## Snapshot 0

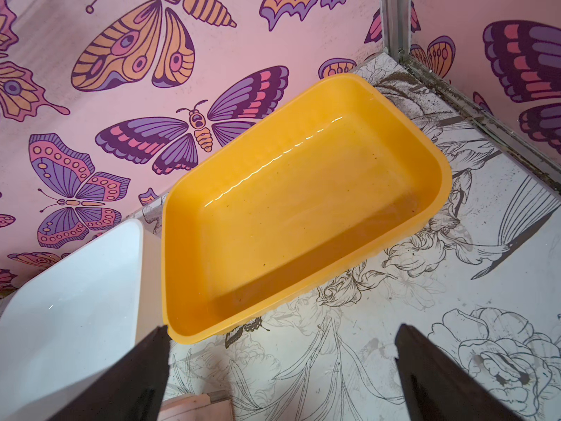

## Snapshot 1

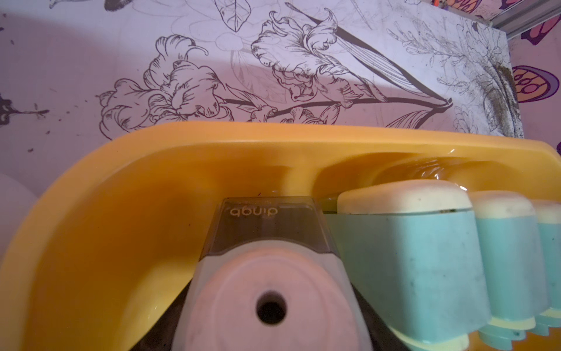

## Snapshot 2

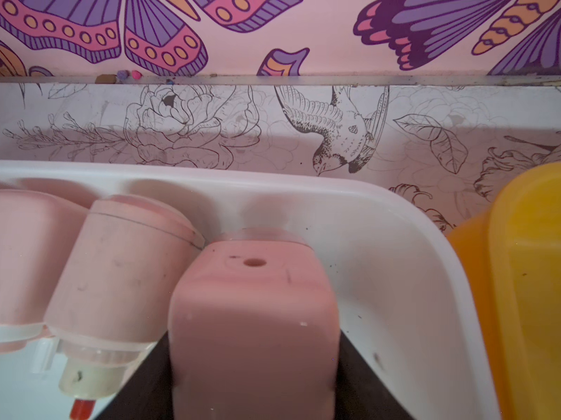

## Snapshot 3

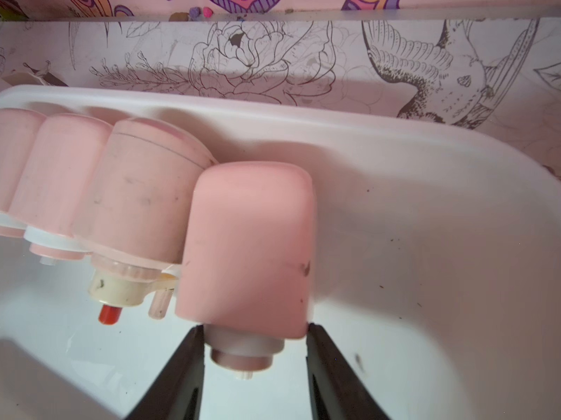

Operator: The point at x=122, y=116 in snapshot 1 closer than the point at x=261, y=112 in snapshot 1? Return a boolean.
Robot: true
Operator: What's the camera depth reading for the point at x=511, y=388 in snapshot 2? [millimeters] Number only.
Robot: 106
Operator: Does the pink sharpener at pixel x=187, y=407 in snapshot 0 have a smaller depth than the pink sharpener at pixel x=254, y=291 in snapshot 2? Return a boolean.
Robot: false
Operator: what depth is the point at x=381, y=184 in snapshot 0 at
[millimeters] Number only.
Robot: 313
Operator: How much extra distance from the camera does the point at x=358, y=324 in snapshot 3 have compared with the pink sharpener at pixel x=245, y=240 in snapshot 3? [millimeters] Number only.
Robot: 68
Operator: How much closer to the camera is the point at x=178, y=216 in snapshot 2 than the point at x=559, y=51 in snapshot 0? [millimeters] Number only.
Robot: 106
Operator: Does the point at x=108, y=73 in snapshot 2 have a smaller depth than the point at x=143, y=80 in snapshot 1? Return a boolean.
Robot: false
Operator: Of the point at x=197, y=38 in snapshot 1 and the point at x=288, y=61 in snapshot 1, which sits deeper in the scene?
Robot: point at x=288, y=61 in snapshot 1
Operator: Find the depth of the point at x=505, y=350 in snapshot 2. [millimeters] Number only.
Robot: 109
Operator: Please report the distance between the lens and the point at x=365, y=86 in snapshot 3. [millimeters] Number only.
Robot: 189
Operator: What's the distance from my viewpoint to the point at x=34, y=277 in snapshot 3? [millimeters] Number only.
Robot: 191
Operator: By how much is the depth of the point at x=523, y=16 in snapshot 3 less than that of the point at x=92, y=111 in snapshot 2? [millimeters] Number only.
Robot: 39
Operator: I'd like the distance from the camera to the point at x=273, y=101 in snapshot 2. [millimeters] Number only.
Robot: 239
